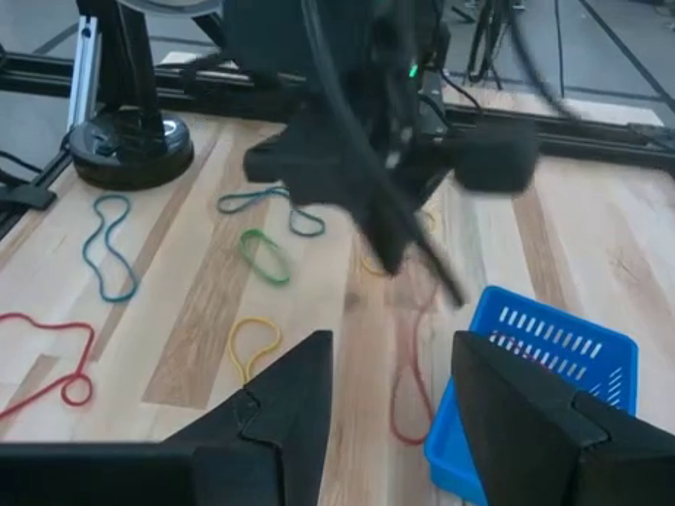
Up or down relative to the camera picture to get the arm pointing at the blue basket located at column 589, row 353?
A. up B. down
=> B
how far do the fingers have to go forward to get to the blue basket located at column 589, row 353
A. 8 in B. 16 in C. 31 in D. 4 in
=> A
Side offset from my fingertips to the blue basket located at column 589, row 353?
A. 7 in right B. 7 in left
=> A
